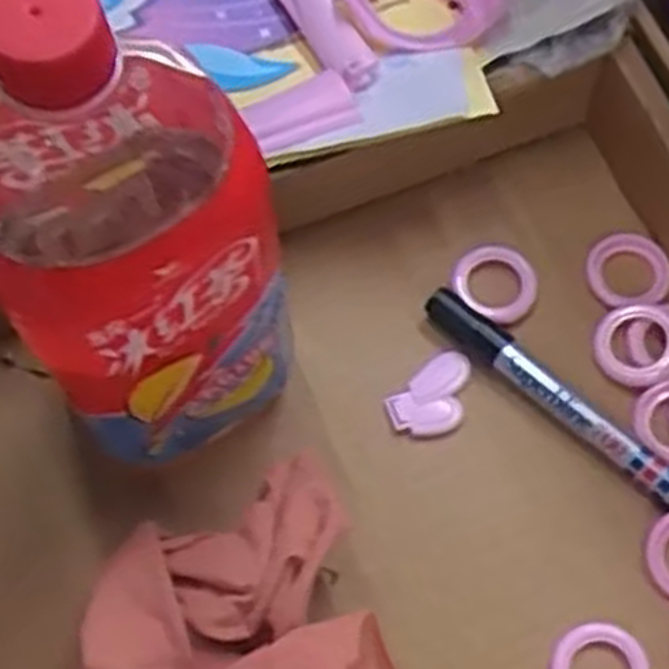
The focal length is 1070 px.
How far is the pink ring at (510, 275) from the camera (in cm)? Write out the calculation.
Edges: (459, 258), (532, 309)
True size ≈ 3.9 cm
Apparent size = √((532 − 459)² + (309 − 258)²) = 89 px
Distance = focal length × true size / apparent size = 1070 × 3.9 / 89 = 46.9 cm
